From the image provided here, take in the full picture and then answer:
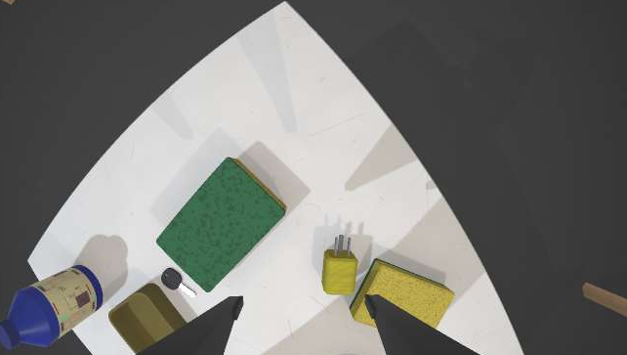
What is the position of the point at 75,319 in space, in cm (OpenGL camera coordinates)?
(-26.8, -15.6, -21.4)

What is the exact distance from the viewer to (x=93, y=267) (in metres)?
0.273

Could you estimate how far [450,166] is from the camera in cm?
117.6

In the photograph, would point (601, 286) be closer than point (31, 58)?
No

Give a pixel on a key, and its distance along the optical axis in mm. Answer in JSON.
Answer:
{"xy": [175, 281], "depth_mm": 277}

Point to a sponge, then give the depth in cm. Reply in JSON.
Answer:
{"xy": [221, 223], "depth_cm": 24.6}

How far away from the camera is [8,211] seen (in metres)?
1.027

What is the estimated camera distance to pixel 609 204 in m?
1.273

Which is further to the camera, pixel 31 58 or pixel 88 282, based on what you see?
pixel 31 58

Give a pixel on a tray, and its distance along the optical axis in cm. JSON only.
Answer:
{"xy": [144, 318], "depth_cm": 27.5}

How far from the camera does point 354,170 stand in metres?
0.291

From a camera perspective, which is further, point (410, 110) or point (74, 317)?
point (410, 110)

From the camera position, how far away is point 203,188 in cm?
24.4

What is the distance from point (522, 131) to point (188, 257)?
1.568 m

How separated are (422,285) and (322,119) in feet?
0.655

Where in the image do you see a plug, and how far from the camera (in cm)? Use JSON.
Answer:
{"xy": [339, 269], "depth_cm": 25.3}

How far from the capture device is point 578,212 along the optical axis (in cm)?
124.4

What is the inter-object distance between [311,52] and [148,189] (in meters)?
0.230

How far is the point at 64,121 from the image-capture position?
1.058 m

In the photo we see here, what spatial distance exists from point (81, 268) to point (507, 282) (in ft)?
5.543

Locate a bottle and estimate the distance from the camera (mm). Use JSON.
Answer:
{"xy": [51, 308], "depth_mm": 180}

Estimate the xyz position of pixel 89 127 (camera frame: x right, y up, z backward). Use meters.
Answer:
(-1.075, 0.260, -1.070)
